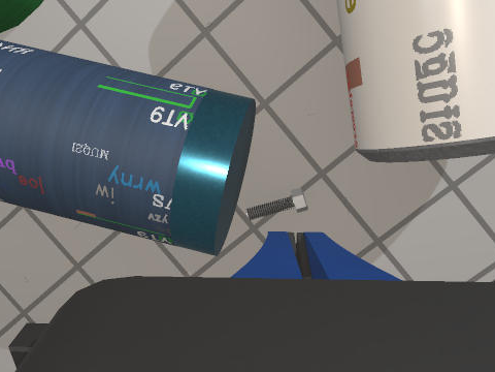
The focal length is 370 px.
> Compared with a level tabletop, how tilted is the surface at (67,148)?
1 deg
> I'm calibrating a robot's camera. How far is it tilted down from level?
80 deg
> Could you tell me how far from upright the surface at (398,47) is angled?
47 deg
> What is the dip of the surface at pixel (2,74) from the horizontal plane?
37 deg
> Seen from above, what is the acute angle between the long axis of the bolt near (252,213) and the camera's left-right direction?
17 deg
